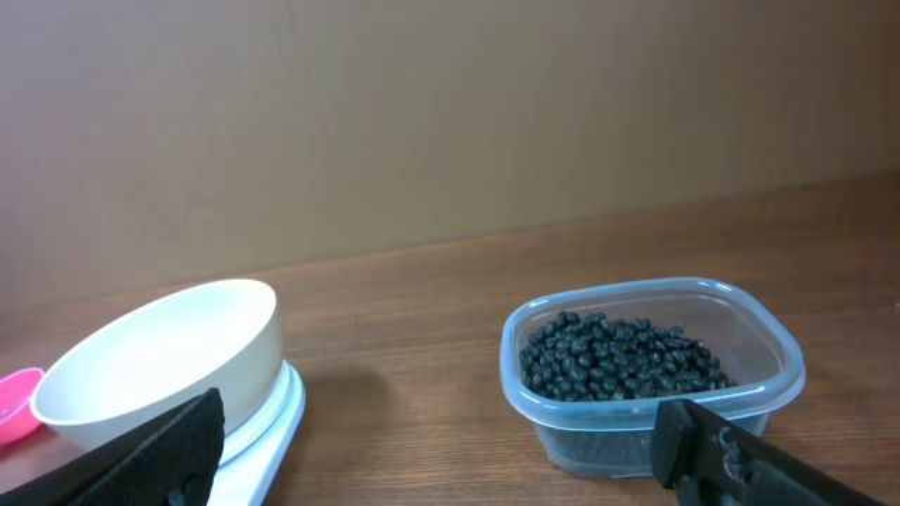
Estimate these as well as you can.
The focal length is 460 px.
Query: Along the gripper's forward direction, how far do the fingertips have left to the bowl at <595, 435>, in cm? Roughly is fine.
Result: 11 cm.
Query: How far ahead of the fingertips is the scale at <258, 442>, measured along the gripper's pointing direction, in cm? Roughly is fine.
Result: 17 cm.
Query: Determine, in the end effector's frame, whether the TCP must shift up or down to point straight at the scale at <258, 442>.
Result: Down.
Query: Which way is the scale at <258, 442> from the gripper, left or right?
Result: Left.
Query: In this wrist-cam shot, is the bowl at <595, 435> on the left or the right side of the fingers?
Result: Right.
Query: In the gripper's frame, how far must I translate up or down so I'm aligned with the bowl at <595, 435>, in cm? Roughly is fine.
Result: Down 12 cm.
